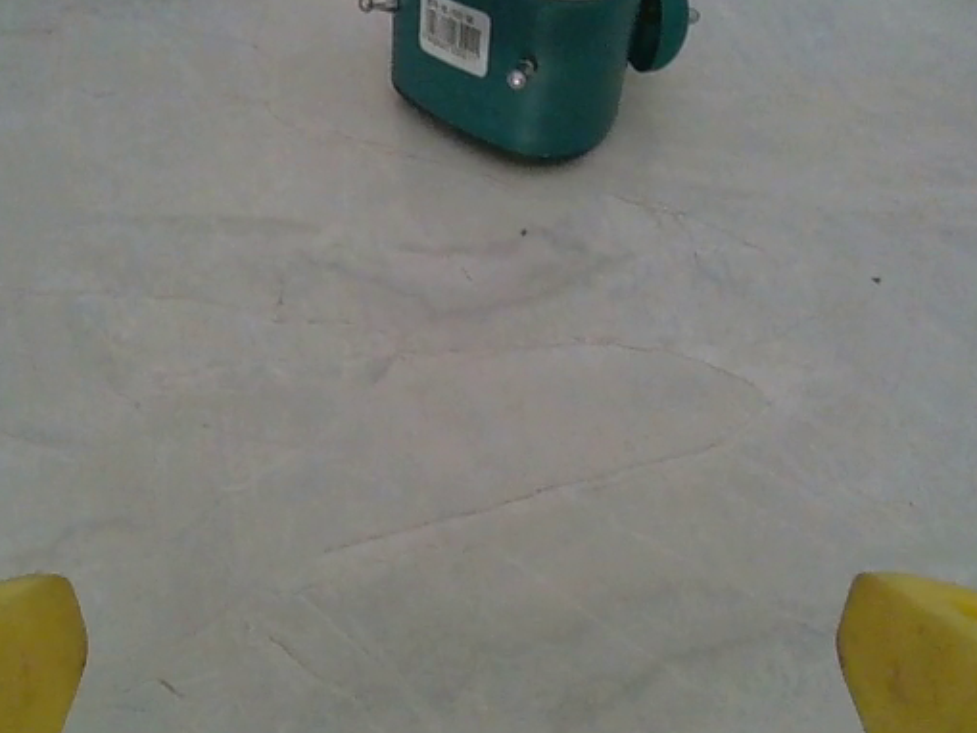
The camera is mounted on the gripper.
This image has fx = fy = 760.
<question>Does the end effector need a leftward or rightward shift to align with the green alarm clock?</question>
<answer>right</answer>
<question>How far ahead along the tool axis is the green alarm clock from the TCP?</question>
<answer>17.8 cm</answer>
